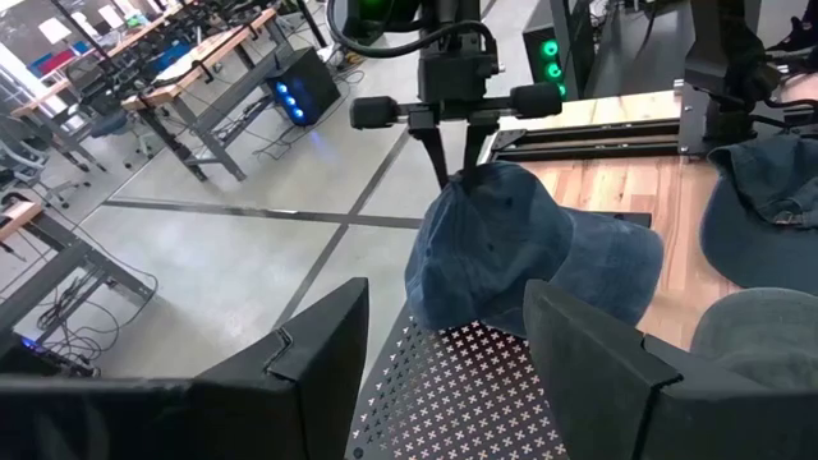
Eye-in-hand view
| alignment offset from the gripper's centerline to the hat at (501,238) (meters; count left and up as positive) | -0.07, -0.08 |
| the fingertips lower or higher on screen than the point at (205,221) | lower |
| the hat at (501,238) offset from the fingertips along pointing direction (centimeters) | 27 |
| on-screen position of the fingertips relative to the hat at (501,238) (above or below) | below |
